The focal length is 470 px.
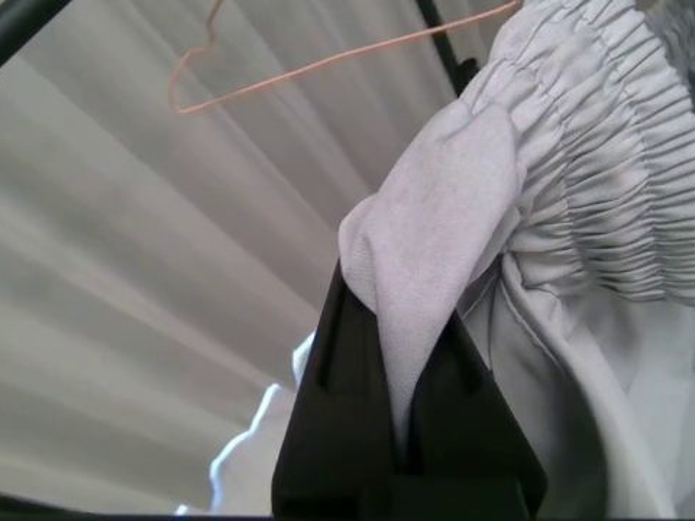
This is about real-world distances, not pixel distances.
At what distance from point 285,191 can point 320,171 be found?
0.12 m

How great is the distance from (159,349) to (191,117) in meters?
0.56

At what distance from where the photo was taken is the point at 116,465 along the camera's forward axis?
3.723 ft

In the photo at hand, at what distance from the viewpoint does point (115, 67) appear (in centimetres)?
88.7

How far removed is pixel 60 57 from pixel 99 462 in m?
0.89

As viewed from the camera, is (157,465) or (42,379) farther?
(157,465)

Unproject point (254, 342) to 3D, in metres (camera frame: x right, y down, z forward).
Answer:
(-0.264, 0.232, 1.330)

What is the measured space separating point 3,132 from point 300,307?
0.84 m

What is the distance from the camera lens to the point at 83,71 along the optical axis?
85.6cm

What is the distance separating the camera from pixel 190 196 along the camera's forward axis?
106.7cm

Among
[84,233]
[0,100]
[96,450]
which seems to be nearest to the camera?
[0,100]

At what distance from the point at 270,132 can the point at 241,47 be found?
19.9 centimetres

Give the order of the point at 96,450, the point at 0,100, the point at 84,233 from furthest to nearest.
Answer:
the point at 96,450 > the point at 84,233 > the point at 0,100

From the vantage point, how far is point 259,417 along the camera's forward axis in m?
1.43

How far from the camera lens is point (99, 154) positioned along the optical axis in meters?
0.92

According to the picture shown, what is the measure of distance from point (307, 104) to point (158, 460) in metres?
1.01

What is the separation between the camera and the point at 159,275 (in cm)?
108.4

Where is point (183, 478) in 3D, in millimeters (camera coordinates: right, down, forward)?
(-455, 605, 1289)

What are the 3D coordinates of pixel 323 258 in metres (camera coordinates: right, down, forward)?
(-0.070, -0.006, 1.402)

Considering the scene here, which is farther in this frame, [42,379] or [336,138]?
[336,138]

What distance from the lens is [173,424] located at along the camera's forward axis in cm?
125.2

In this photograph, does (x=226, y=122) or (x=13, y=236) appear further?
(x=226, y=122)

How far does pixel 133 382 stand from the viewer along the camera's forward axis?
1.13m
